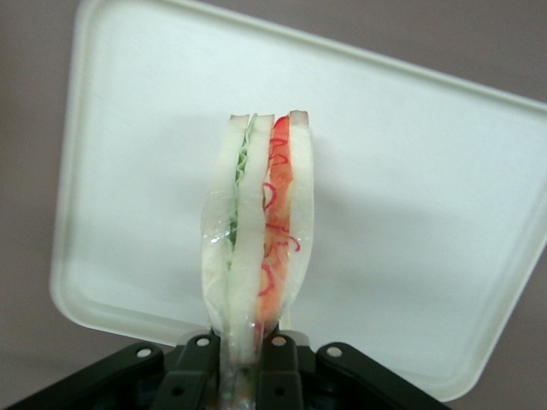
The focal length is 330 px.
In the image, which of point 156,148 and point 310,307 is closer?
point 156,148

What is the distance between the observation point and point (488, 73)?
0.798 feet

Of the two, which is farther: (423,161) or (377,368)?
(423,161)

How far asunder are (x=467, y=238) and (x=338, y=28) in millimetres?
196

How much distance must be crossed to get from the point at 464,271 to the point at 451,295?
0.025 metres

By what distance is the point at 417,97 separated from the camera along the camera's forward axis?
0.247m

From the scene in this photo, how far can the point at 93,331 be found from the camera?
29.8 centimetres

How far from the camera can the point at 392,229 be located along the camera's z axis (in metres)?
0.273

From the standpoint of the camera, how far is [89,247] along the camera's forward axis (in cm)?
27.6

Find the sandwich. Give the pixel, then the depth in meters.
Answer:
[260,248], 0.130 meters

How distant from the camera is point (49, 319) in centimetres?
29.5

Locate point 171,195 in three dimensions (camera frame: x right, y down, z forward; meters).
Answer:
(-0.084, -0.011, 0.265)

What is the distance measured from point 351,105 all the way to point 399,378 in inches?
7.85

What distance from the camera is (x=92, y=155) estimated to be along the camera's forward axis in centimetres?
25.7

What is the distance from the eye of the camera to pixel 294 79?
0.244 m

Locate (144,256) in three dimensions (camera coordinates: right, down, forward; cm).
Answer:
(-11.1, 4.0, 27.8)

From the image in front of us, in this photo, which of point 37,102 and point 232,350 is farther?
point 37,102

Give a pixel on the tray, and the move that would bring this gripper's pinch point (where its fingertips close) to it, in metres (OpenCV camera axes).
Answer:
(427, 231), offset (0.138, -0.034, 0.110)

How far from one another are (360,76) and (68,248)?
272 mm
